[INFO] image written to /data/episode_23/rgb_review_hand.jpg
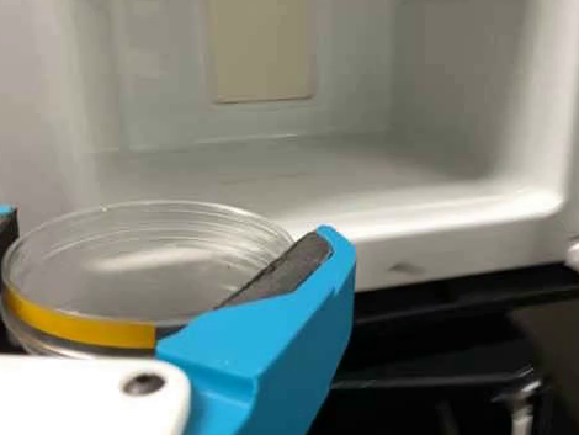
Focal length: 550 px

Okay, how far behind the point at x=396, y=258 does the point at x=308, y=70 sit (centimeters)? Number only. 20.4
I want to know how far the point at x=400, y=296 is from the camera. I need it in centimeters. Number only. 28.4
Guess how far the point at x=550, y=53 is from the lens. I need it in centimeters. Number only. 29.4
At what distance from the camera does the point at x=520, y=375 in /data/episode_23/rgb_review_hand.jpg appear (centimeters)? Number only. 32.3
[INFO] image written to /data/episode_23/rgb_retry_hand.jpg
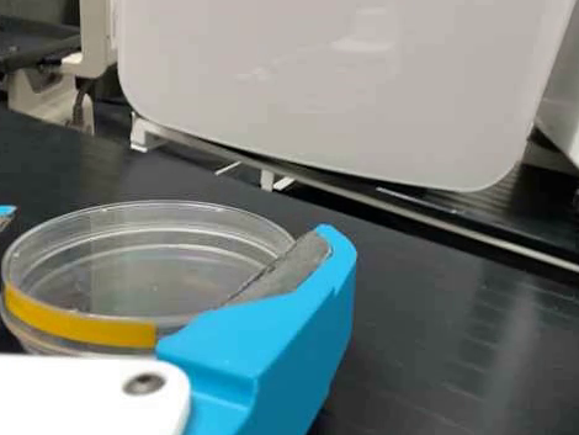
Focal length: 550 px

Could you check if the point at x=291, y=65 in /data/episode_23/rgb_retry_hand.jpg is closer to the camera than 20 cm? No
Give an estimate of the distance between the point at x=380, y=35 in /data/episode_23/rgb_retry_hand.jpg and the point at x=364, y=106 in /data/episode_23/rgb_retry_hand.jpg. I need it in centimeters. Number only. 4.2
